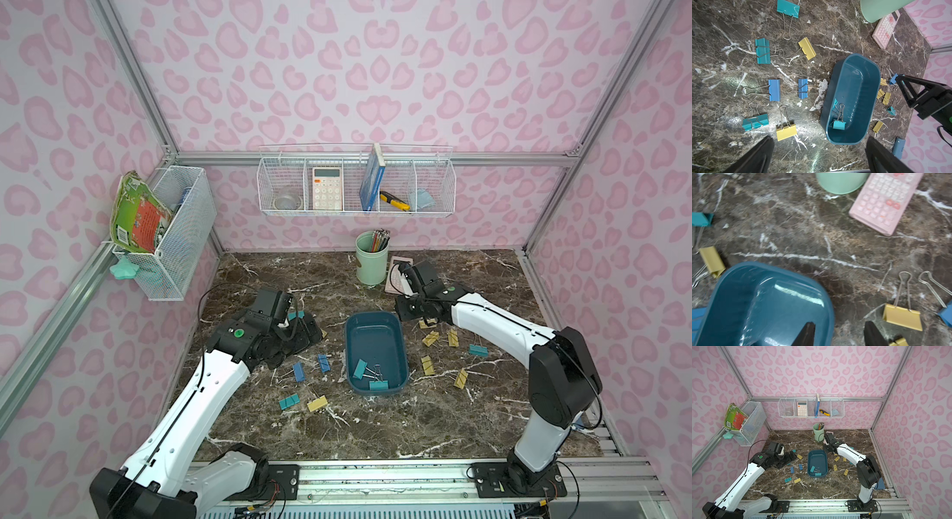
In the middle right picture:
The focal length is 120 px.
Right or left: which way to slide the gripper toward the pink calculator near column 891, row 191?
Right

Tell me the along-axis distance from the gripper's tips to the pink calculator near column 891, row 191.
About 0.178 meters

